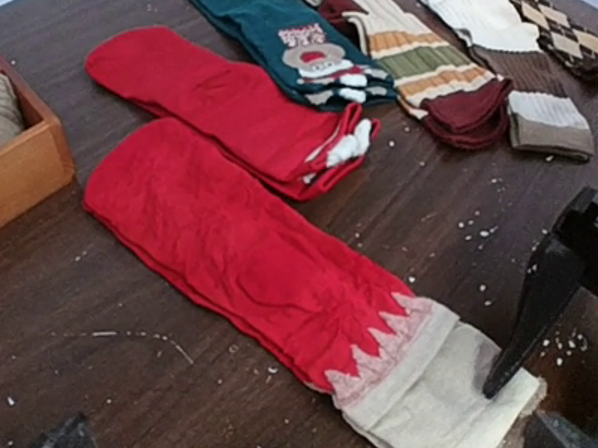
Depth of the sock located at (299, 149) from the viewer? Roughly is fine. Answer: 31 centimetres
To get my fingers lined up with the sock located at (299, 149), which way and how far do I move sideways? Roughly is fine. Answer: left by 1 centimetre
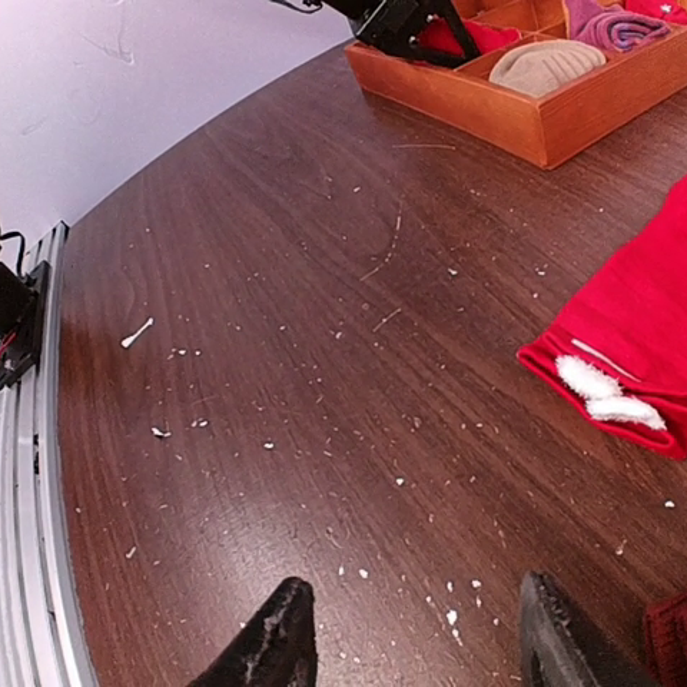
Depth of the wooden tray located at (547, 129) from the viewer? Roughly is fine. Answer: 26 centimetres
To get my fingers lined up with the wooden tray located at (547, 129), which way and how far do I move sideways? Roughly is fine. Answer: right by 8 centimetres
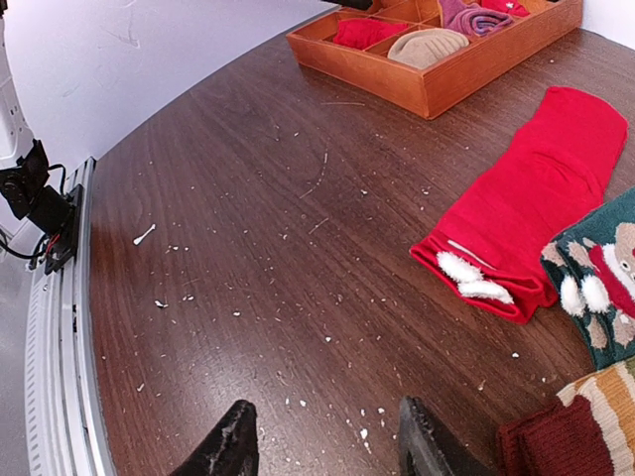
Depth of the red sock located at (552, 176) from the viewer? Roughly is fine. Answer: 19 centimetres
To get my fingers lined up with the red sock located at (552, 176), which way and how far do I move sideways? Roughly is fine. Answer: right by 16 centimetres
